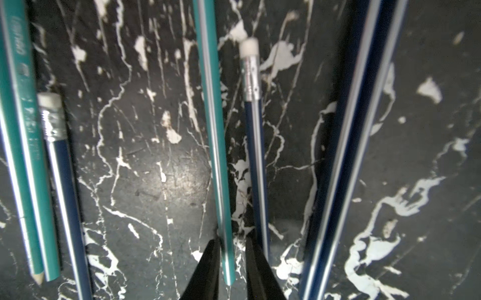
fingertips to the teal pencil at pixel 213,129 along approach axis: 0.6 centimetres
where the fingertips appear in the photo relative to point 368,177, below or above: below
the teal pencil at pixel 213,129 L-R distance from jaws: left 0.9 centimetres
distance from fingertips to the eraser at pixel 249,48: 9.2 centimetres
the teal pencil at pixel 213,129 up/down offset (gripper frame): up 6.3 centimetres
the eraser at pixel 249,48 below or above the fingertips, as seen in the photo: above
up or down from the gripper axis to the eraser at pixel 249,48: up
